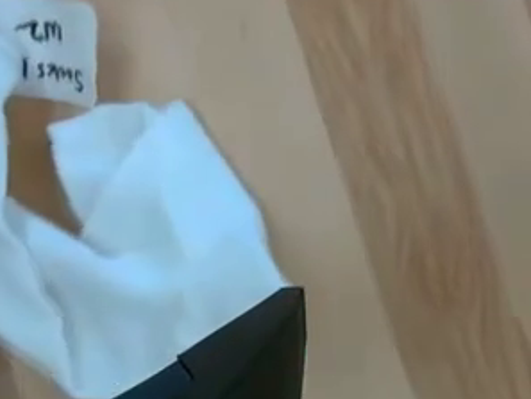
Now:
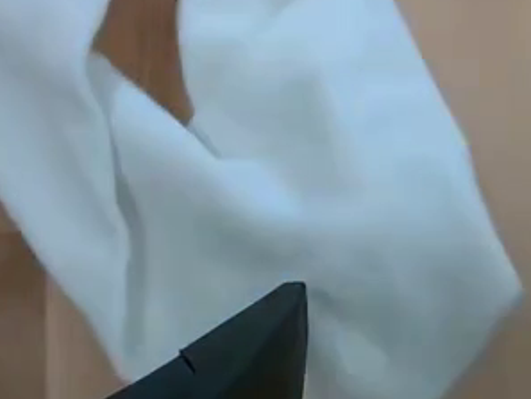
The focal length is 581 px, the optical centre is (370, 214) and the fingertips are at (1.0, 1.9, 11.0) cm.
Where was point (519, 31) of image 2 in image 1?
[285, 127]
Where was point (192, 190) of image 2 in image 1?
[94, 281]
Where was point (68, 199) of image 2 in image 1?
[9, 302]
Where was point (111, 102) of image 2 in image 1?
[26, 232]
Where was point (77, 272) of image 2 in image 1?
[31, 344]
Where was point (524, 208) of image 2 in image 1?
[306, 246]
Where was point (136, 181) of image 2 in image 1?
[57, 281]
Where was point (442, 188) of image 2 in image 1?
[248, 253]
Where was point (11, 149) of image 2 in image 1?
out of view
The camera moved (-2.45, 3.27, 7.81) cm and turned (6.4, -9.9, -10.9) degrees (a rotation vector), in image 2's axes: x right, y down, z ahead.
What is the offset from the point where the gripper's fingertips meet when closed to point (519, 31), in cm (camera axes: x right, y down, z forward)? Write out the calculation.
Match in image 1: (285, 127)
Lens distortion: small
With the camera's turn undone = (285, 127) rotated by (-6.4, 9.9, 10.9) degrees = (397, 188)
Shift in y = 188 − 31 = 157 px
Pixels from centre = 188 − 214 = -26 px
Depth = (focal length × move down − pixels from centre × move ahead) / shift = (581 × 3.27 − (-26) × 7.81) / 157 = (1899.87 − (-203.06)) / 157 = 2102.93 / 157 = 13.4 cm
Right of the camera = (x − centre x) × depth / focal length = (519 − 370) × 13.4 / 581 = 3.4 cm
Down from the camera = (y − centre y) × depth / focal length = (31 − 214) × 13.4 / 581 = -4.2 cm
From the fingertips = (right, down, depth) − fingertips = (3.4, -4.2, 13.4) − (1.0, 1.9, 11.0) = (2.4, -6.1, 2.4) cm
Between the fingers? no
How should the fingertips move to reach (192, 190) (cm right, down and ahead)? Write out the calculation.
Match in image 1: (94, 281)
Lens distortion: small
With the camera's turn undone = (94, 281) rotated by (-6.4, 9.9, 10.9) degrees = (192, 299)
Shift in y = 299 − 190 = 109 px
Pixels from centre = 299 − 214 = 85 px
Depth = (focal length × move down − pixels from centre × move ahead) / shift = (581 × 3.27 − 85 × 7.81) / 109 = (1899.87 − 663.85) / 109 = 1236.02 / 109 = 11.3 cm
Right of the camera = (x − centre x) × depth / focal length = (192 − 370) × 11.3 / 581 = -3.5 cm
Down from the camera = (y − centre y) × depth / focal length = (190 − 214) × 11.3 / 581 = -0.5 cm
From the fingertips = (right, down, depth) − fingertips = (-3.5, -0.5, 11.3) − (1.0, 1.9, 11.0) = (-4.5, -2.4, 0.3) cm
Between the fingers? no
